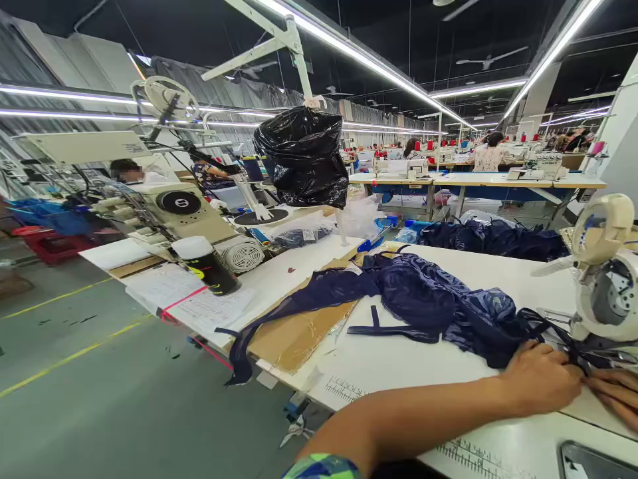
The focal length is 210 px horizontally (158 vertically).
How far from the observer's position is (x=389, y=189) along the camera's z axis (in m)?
2.20

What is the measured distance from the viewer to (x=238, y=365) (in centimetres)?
44.4

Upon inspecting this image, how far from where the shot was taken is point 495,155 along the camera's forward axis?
2.28 m

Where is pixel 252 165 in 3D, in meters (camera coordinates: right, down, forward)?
(-0.229, -0.358, 0.853)

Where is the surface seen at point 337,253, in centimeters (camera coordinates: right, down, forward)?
(6.5, 6.3, 71.6)

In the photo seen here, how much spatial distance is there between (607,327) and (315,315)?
428 millimetres

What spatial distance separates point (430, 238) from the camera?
77.2cm

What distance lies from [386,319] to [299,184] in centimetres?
43.6

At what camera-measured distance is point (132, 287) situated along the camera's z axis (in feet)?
2.53

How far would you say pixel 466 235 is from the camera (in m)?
0.66

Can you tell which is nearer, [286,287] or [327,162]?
[327,162]

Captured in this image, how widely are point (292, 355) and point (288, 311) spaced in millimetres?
116

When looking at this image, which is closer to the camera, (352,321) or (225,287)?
(352,321)

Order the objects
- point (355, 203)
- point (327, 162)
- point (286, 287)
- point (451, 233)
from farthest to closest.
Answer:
1. point (355, 203)
2. point (451, 233)
3. point (286, 287)
4. point (327, 162)

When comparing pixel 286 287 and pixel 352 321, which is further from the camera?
pixel 286 287

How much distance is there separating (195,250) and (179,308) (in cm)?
21.1

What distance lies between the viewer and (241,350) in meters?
0.44

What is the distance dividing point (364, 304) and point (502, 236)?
584 mm

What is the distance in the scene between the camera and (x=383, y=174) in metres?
2.17

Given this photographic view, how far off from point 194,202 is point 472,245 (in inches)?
32.66

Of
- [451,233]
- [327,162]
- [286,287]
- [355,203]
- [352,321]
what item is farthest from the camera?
[355,203]

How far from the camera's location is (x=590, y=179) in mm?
1162

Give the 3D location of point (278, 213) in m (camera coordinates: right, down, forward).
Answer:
(-0.088, -0.080, 0.535)
